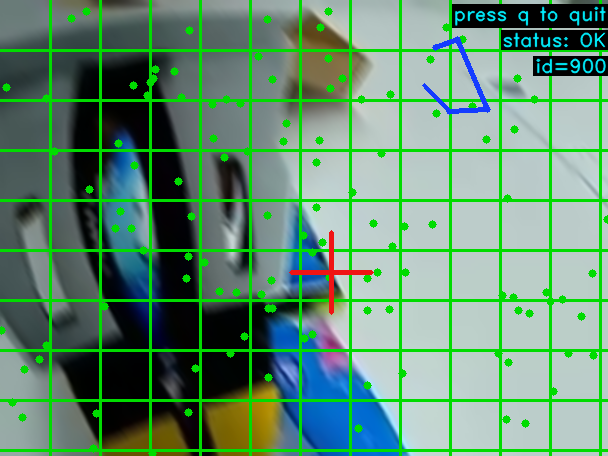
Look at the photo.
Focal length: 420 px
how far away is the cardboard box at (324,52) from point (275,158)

~25.0 cm

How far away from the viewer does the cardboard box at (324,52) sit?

~31.1 cm

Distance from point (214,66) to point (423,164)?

~24.6 cm

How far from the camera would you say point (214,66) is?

~8.5 cm

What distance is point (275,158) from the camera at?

~9.6 cm

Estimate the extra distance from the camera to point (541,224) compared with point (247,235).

~16.5 cm

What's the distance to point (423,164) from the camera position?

~30.5 cm

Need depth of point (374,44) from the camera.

~47.9 cm

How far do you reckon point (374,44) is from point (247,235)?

~45.8 cm

